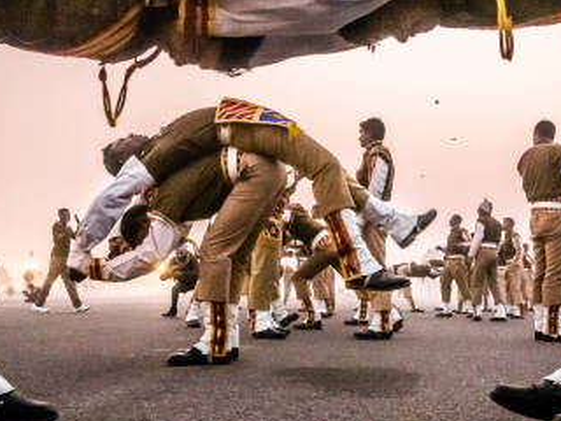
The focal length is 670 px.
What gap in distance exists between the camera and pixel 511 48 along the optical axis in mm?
1693

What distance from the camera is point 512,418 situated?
2.25 m

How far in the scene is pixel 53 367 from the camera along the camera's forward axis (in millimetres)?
3928

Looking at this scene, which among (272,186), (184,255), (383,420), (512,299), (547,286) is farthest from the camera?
(512,299)

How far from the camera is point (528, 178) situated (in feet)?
25.6

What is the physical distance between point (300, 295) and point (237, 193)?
4.63 meters

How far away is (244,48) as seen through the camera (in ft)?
6.25

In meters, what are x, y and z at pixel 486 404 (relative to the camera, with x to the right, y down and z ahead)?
(0.77, 0.73, 2.55)

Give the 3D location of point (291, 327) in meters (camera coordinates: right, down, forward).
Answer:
(0.15, 1.53, 8.89)

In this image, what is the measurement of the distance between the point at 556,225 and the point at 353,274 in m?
4.07

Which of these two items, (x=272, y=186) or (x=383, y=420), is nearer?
(x=383, y=420)

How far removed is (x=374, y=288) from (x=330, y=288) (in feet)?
27.2

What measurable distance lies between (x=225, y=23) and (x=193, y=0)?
0.34 feet

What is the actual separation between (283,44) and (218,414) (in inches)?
49.9

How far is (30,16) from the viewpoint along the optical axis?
70.6 inches

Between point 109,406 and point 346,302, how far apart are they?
2340 cm

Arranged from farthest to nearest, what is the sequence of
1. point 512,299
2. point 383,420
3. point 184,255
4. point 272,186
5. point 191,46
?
1. point 512,299
2. point 184,255
3. point 272,186
4. point 383,420
5. point 191,46

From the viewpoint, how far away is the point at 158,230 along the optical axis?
4439 millimetres

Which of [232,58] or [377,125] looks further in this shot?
[377,125]

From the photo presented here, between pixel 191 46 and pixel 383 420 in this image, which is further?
pixel 383 420

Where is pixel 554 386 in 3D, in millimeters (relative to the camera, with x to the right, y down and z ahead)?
(834, 535, 2067)

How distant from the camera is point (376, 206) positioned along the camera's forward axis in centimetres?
667

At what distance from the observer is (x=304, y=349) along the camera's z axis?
17.3 ft
